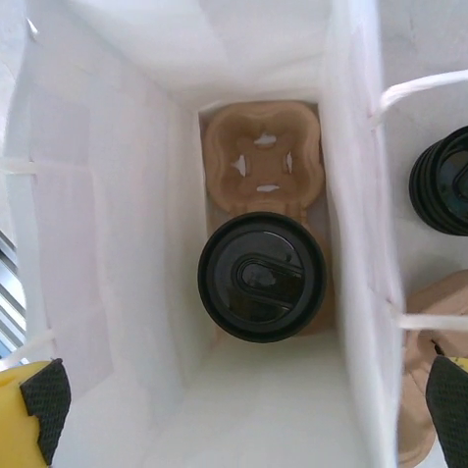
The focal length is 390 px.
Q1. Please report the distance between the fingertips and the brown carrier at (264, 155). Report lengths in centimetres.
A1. 31.4

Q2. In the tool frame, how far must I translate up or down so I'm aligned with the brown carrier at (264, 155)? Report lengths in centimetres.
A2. down: 2.7

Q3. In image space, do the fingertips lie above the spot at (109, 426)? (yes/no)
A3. Yes

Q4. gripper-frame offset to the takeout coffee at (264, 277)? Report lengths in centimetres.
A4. right: 1.3, down: 6.6, forward: 14.9

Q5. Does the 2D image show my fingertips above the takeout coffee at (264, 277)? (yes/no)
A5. No

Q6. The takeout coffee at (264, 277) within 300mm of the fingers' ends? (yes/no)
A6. Yes

